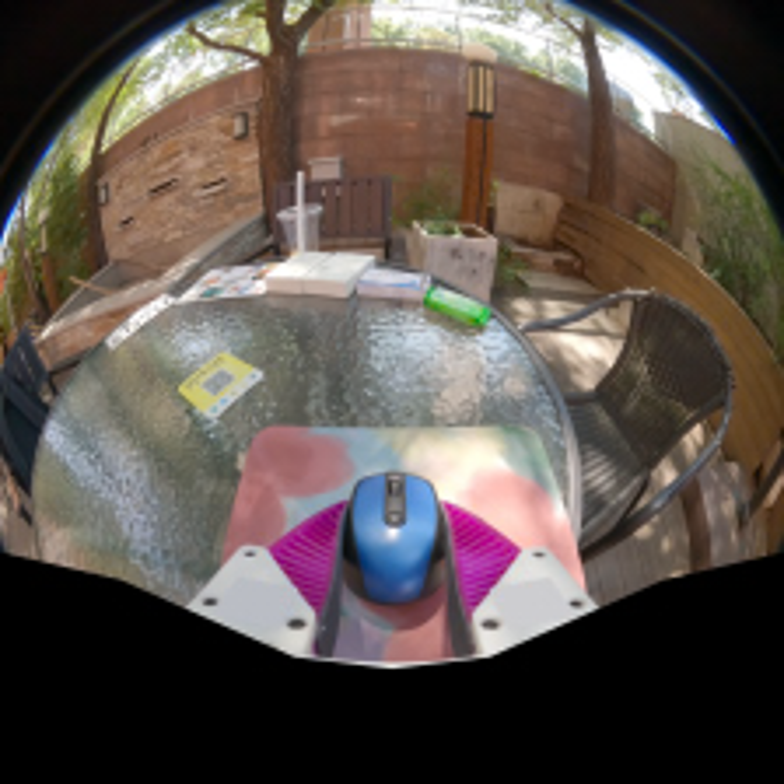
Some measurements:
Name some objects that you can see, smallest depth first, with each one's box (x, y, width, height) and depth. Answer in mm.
- colorful mouse pad: [220, 427, 364, 235]; 226 mm
- yellow card: [178, 354, 84, 62]; 306 mm
- white book: [357, 270, 73, 31]; 434 mm
- white book: [301, 252, 73, 46]; 439 mm
- white book: [266, 252, 60, 42]; 440 mm
- clear plastic cup: [276, 203, 46, 53]; 491 mm
- wooden bench: [273, 175, 119, 84]; 1026 mm
- planter box: [406, 220, 91, 81]; 1576 mm
- planter box: [494, 182, 70, 66]; 2704 mm

